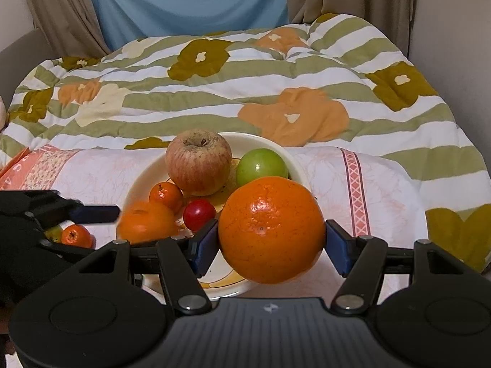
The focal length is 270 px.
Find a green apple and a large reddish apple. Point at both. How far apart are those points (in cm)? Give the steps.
Green apple: at (258, 163), depth ≈ 25.3 cm
Large reddish apple: at (199, 156), depth ≈ 24.9 cm
Difference across the image ≈ 5.7 cm
Depth difference = 25.3 - 24.9 = 0.4 cm
Straight-line distance = √(difference across the image² + depth difference²) = √(5.7² + 0.4²) = 5.7 cm
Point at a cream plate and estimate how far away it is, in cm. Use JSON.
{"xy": [155, 174], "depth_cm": 29.6}
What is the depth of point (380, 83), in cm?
74.0
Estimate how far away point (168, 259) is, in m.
0.078
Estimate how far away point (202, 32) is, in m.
1.355
